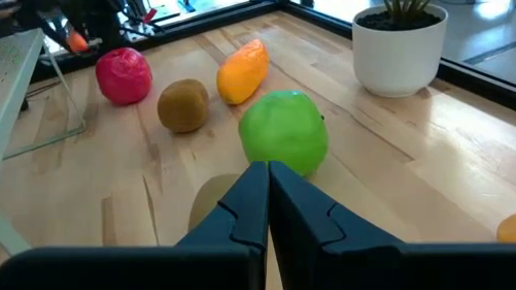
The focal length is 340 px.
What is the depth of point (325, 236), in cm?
6.2
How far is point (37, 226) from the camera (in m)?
0.310
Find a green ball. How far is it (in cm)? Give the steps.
Location: (282, 132)
Edge pixels: (243, 117), (328, 141)
Size in pixels = sqrt((328 - 243)^2 + (141 - 117)^2) = 88 px
Real size ≈ 7.4 cm
Depth = focal length * real size / size in pixels = 340 * 7.4 / 88 = 28.6 cm
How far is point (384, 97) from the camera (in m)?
0.386
